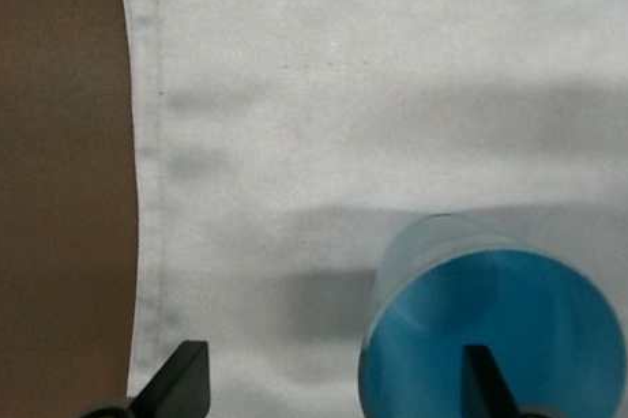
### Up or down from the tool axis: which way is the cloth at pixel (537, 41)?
Up.

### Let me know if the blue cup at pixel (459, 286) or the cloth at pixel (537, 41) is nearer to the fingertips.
The blue cup.

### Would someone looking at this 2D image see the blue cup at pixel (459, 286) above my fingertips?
Yes.

